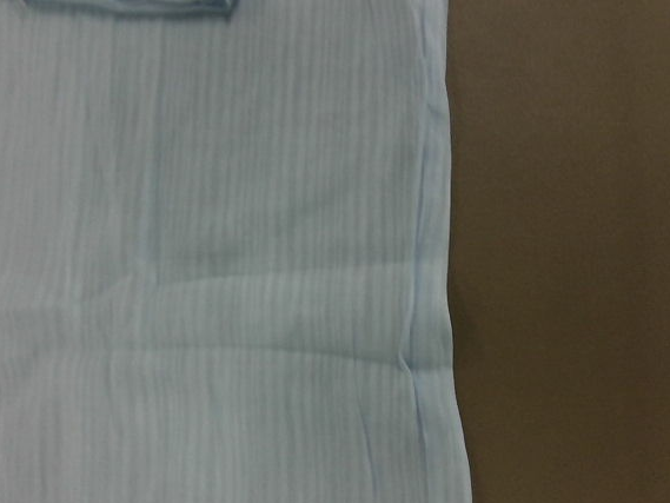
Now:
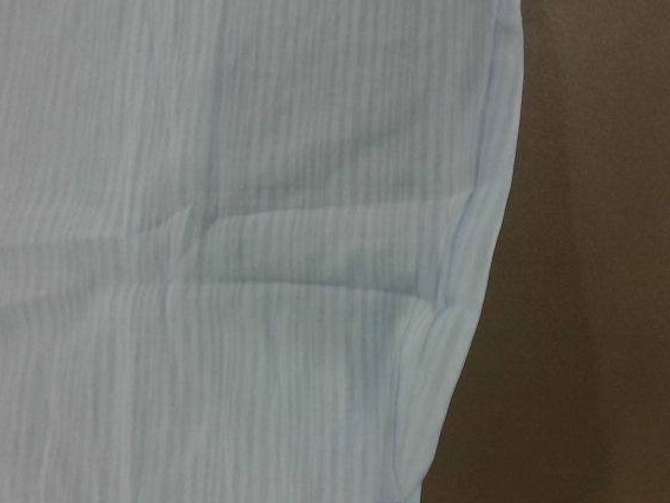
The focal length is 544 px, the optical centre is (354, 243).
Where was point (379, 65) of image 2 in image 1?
[313, 136]
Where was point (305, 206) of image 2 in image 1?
[245, 273]
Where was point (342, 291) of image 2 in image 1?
[281, 354]
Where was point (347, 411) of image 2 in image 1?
[289, 468]
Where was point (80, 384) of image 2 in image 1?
[27, 451]
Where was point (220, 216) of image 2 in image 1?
[162, 283]
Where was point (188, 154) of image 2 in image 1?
[129, 223]
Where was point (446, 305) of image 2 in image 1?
[380, 366]
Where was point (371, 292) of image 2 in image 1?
[309, 355]
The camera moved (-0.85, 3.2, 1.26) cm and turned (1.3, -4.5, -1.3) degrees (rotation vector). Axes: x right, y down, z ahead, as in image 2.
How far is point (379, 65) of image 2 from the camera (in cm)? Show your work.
Same point in image 1: (313, 136)
Lens distortion: small
With the camera's turn undone = (313, 136) rotated by (-1.3, 4.5, 1.3) degrees = (358, 149)
Shift in y = 149 - 65 = 84 px
Pixels from centre = 149 - 243 = -94 px
Depth = (focal length * move down - pixels from centre * move ahead) / shift = (544 * 3.2 - (-94) * 1.26) / 84 = (1740.8 - (-118.44)) / 84 = 1859.24 / 84 = 22.1 cm
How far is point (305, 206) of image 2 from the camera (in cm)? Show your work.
Same point in image 1: (245, 273)
Lens distortion: small
With the camera's turn undone = (245, 273) rotated by (-1.3, 4.5, 1.3) degrees = (288, 283)
Shift in y = 283 - 206 = 77 px
Pixels from centre = 283 - 243 = 40 px
Depth = (focal length * move down - pixels from centre * move ahead) / shift = (544 * 3.2 - 40 * 1.26) / 77 = (1740.8 - 50.4) / 77 = 1690.4 / 77 = 22.0 cm
